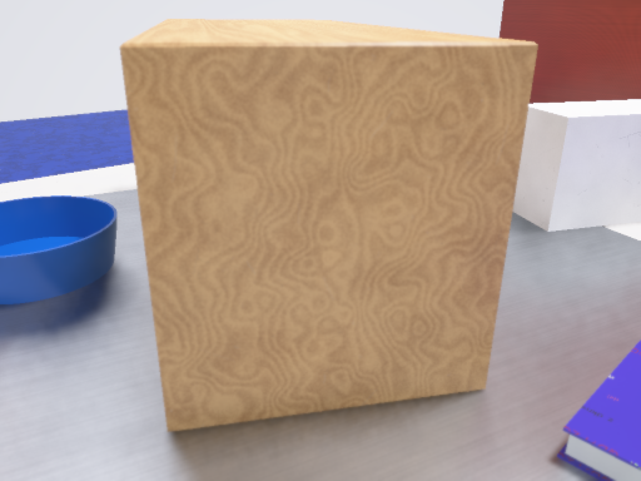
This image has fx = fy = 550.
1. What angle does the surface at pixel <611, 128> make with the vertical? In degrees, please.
0
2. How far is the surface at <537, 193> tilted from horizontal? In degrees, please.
90
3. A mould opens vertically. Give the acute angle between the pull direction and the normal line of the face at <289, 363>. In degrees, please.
90
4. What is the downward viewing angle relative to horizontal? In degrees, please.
23
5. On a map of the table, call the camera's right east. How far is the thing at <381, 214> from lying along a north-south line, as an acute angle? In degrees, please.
12
